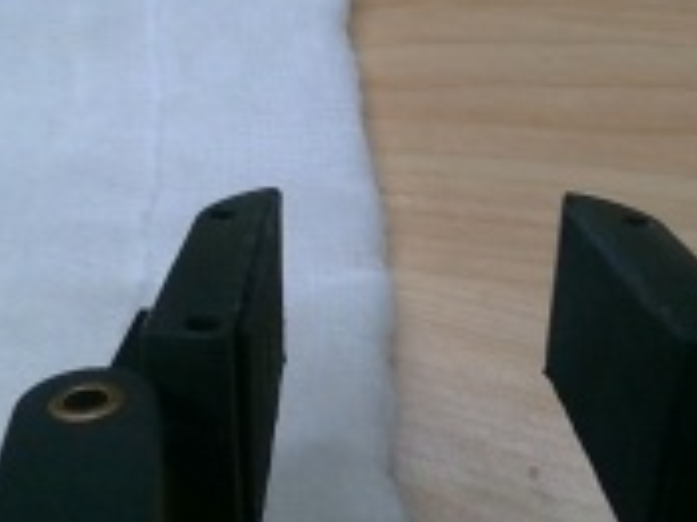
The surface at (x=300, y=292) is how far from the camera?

17.6 cm

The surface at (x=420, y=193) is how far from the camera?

19.2 cm

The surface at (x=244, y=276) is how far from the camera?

8.6 cm

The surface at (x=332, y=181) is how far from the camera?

19.4 cm

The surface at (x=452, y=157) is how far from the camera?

19.8 cm

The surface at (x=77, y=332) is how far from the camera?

17.3 cm

